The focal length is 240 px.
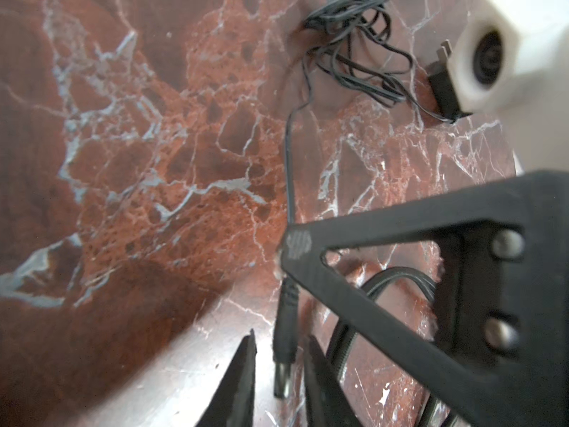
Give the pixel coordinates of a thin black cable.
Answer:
[288,165]

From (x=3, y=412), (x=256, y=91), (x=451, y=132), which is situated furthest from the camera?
(x=451, y=132)

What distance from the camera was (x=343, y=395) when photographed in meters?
0.07

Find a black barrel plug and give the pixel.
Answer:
[286,322]

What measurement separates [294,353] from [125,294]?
0.07m

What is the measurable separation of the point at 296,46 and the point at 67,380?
0.18 meters

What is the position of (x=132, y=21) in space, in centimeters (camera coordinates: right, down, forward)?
(-6.1, -7.2, 9.4)

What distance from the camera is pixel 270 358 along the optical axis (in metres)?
0.13

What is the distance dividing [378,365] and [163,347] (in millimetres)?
156

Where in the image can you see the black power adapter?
(444,88)

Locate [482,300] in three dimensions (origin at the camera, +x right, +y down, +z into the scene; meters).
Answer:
(0.054, 0.022, 0.067)

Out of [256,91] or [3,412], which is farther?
[256,91]

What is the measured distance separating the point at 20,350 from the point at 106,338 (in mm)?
23

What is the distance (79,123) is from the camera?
0.277ft

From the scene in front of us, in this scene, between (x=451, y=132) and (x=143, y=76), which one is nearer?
(x=143, y=76)

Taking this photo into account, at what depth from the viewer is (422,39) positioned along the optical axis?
227 mm

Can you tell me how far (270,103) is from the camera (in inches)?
5.15

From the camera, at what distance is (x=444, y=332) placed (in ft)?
0.26

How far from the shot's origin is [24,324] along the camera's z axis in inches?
2.99

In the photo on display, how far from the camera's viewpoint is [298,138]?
141mm
